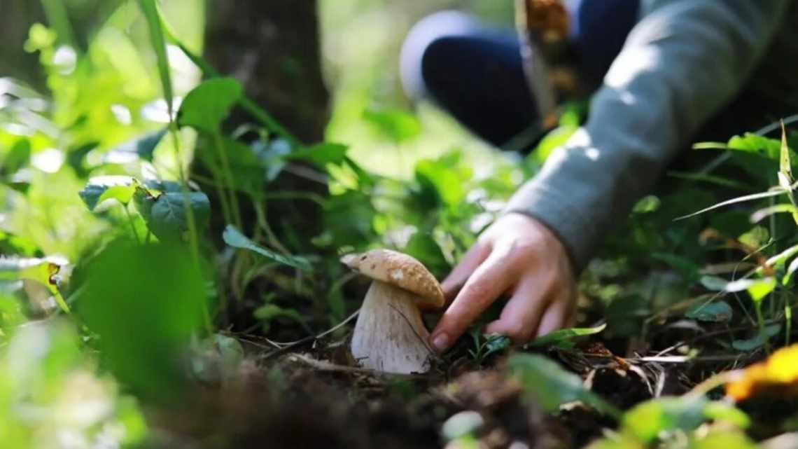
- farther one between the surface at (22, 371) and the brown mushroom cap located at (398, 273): The brown mushroom cap located at (398, 273)
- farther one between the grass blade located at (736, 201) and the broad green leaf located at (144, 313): The grass blade
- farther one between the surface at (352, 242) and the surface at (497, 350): The surface at (352, 242)
